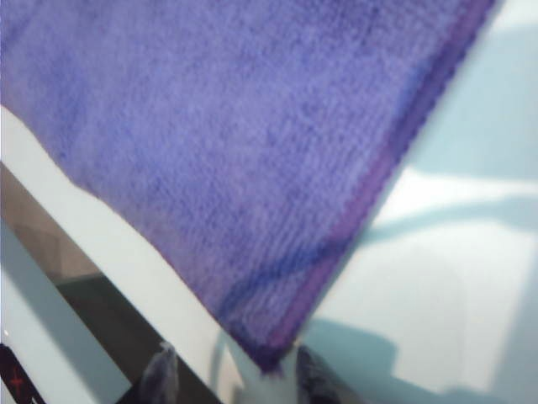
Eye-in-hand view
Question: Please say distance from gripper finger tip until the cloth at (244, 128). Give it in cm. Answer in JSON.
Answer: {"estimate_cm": 5.7}

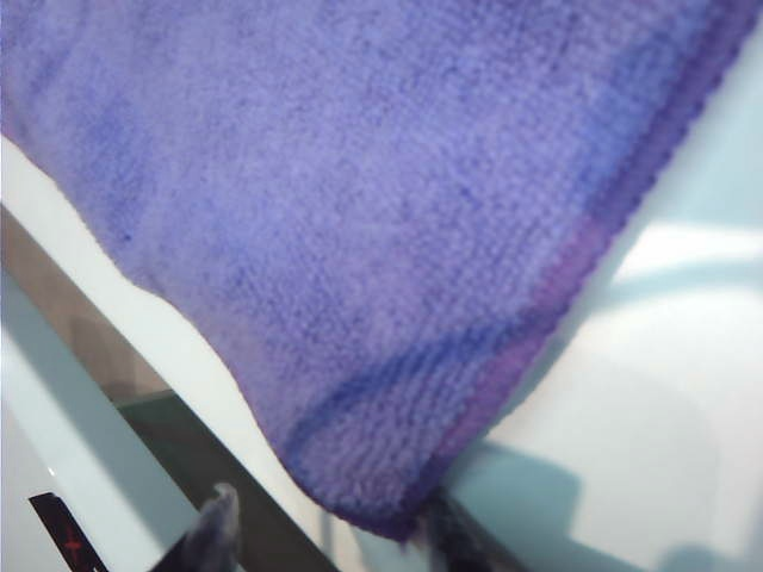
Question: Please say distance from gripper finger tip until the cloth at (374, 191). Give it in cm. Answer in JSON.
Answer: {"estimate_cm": 5.5}

